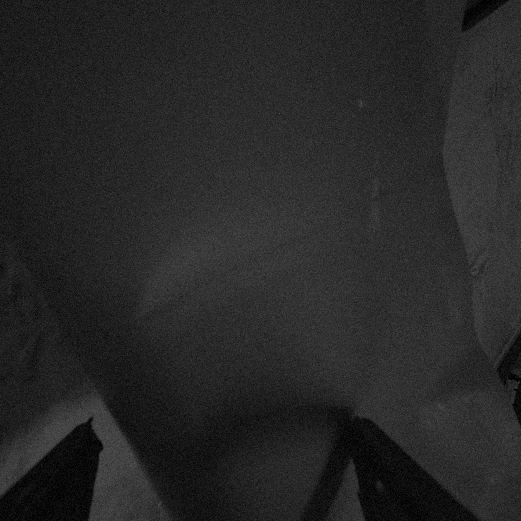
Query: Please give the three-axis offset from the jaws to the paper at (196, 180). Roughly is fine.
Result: left 0 cm, then up 8 cm, then forward 0 cm
